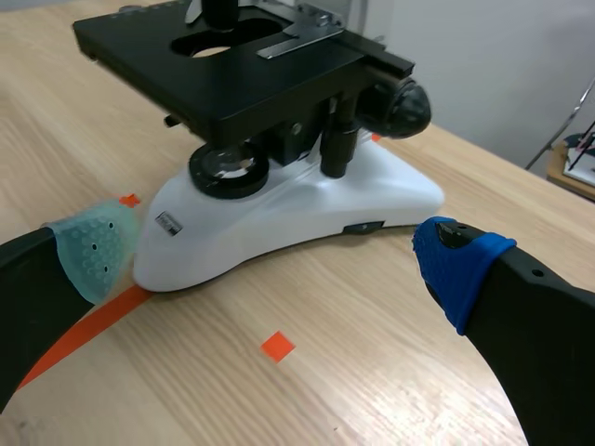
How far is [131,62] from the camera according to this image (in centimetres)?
18.9

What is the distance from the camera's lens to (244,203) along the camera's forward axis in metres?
0.285

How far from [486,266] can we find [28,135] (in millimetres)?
512

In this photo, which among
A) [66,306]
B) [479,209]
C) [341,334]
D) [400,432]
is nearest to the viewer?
[66,306]

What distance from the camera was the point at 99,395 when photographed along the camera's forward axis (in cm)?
24.7

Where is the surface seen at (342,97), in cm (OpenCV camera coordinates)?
(2.5, -7.9, 23.0)

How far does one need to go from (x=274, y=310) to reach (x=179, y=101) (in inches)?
7.53

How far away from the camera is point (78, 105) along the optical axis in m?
0.473

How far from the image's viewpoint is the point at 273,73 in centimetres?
19.1

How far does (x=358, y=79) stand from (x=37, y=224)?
1.048ft

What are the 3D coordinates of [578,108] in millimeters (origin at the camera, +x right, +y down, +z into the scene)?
(884, -363, 1153)

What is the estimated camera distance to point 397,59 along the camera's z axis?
0.218 m

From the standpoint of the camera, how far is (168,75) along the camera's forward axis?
0.183m

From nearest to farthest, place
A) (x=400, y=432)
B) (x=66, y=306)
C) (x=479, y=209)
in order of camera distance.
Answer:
(x=66, y=306) → (x=400, y=432) → (x=479, y=209)

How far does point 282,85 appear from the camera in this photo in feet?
0.606

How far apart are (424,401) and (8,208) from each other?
41.1 centimetres

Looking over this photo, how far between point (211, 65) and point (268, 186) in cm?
12.0

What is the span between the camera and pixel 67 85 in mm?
502

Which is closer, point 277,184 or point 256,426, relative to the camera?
point 256,426

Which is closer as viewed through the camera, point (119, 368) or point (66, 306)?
point (66, 306)

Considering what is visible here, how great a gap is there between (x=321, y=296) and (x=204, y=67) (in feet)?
0.678

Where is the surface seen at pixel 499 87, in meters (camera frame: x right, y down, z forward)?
(0.658, -0.447, 1.207)

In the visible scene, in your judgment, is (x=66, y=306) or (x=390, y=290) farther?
(x=390, y=290)
